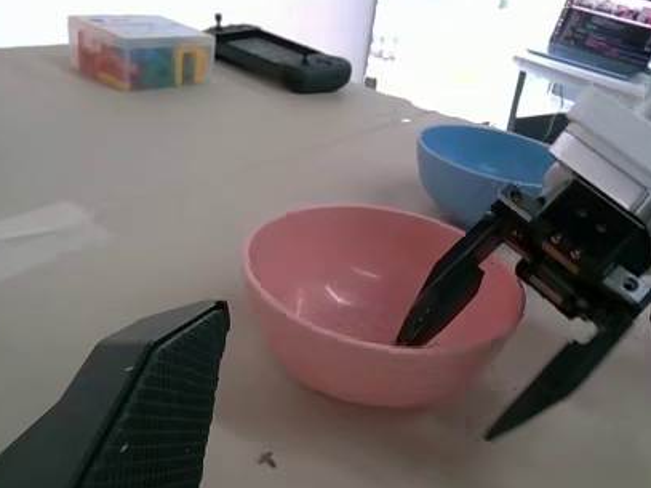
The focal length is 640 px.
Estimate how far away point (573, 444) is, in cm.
27.9
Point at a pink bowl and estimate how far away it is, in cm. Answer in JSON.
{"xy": [333, 274], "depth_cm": 35.4}
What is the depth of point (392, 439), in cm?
26.9
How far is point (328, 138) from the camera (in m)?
0.628
